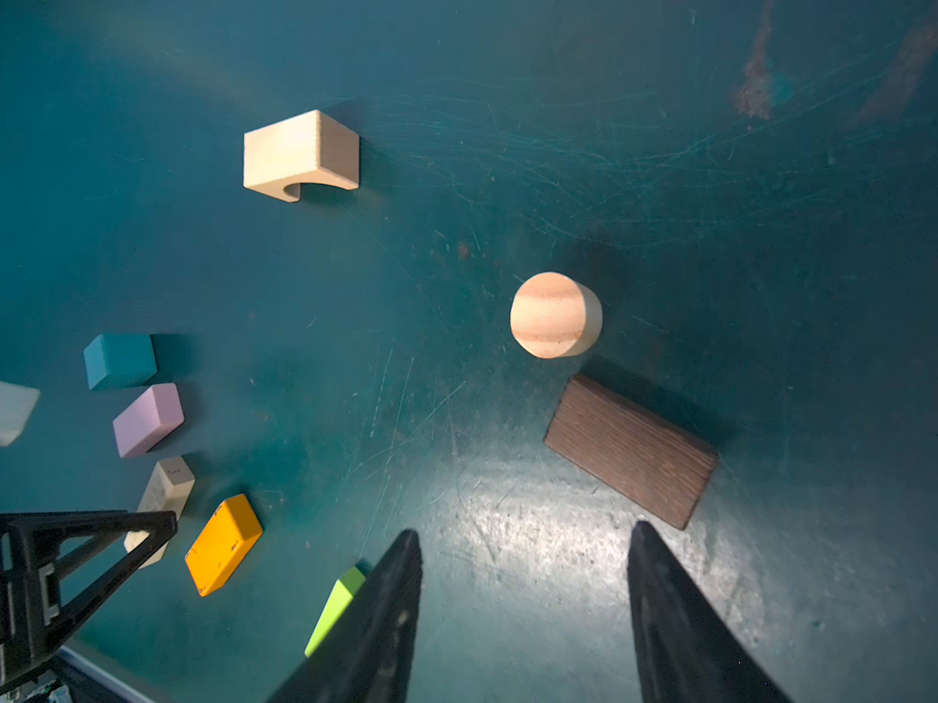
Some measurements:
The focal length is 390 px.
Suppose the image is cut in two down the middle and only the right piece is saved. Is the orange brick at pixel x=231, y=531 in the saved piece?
no

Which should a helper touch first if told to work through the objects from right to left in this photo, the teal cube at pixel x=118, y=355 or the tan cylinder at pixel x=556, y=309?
the tan cylinder

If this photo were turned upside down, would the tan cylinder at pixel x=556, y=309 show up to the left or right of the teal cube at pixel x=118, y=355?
left

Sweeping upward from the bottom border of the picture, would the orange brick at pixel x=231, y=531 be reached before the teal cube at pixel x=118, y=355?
yes

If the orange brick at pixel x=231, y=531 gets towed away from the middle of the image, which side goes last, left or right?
right

